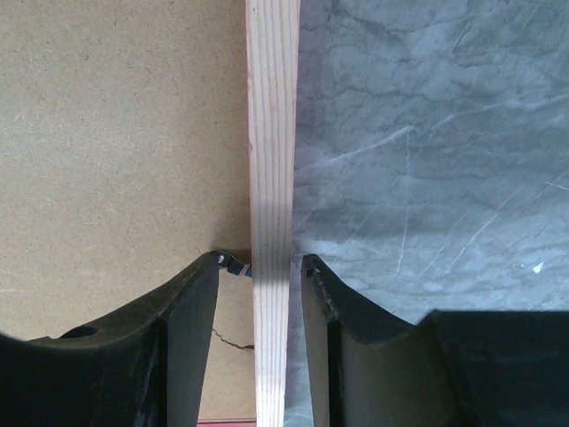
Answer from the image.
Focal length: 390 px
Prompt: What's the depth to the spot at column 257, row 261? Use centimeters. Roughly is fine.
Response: 14 centimetres.

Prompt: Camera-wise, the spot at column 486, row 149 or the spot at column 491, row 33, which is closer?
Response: The spot at column 491, row 33.

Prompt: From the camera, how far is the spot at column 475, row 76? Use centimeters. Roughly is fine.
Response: 13 centimetres.

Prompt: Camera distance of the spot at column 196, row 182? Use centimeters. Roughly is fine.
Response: 13 centimetres.

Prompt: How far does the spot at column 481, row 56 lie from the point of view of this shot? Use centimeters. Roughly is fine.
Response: 13 centimetres.

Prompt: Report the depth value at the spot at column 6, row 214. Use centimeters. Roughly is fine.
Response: 13 centimetres.

